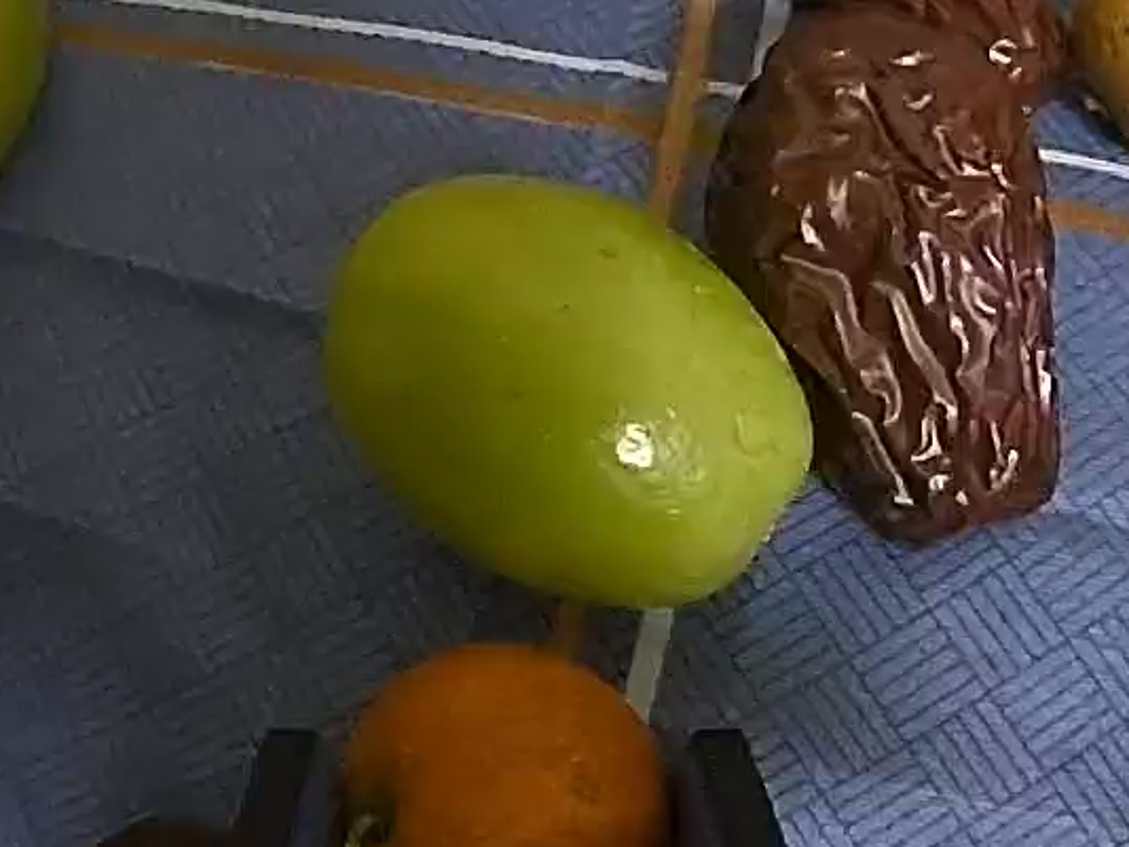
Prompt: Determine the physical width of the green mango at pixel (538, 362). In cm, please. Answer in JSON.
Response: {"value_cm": 4.9}

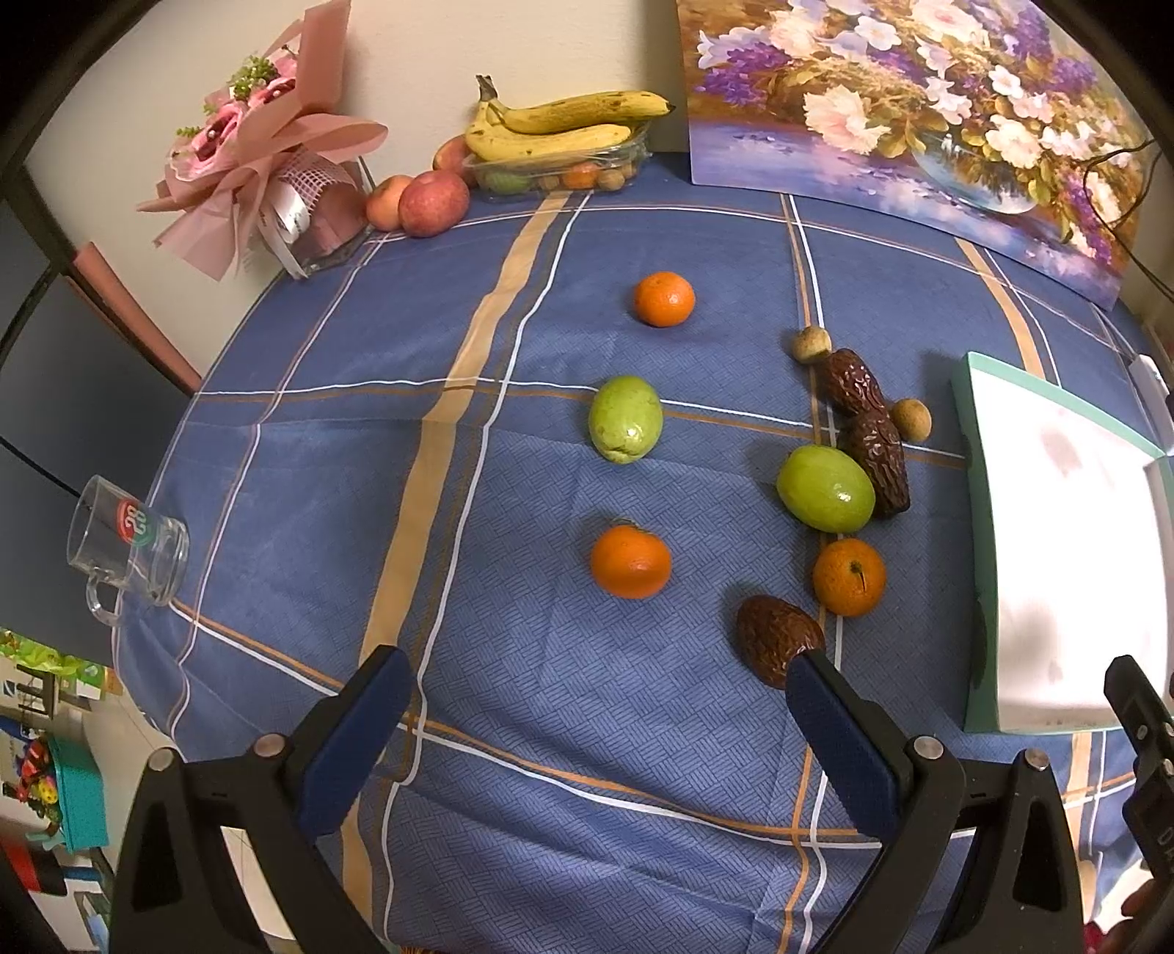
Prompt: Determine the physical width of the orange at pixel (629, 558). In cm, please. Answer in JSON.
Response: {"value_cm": 3.5}

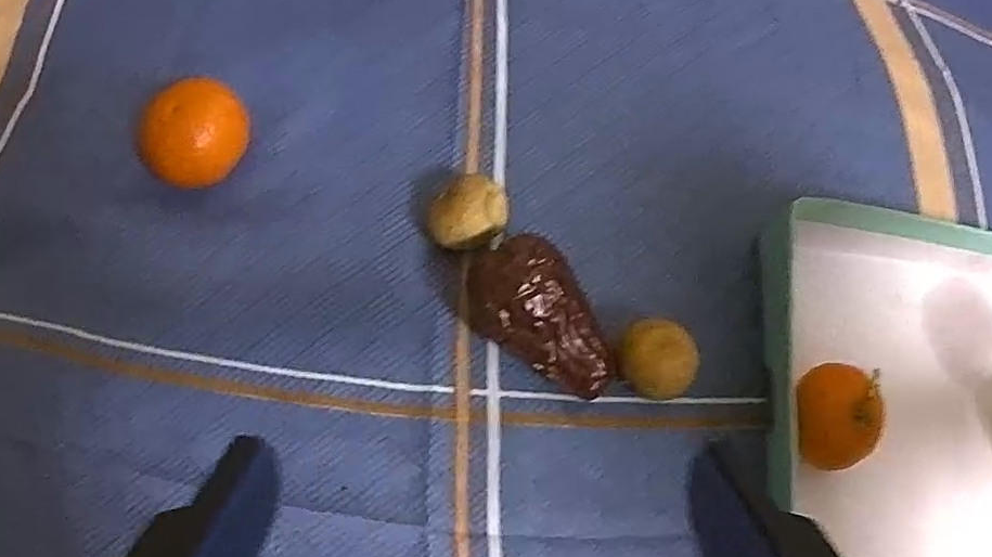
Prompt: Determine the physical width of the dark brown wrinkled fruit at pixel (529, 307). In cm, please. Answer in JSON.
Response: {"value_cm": 2.9}

